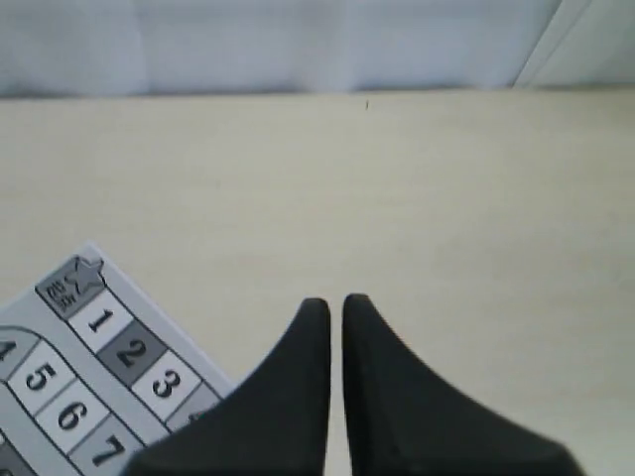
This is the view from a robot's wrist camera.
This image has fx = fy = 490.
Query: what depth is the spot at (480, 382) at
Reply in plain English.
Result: About 0.448 m from the camera.
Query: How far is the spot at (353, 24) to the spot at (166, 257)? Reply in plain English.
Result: The distance is about 0.339 m.
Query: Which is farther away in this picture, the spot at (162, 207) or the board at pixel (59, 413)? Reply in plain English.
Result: It's the spot at (162, 207).
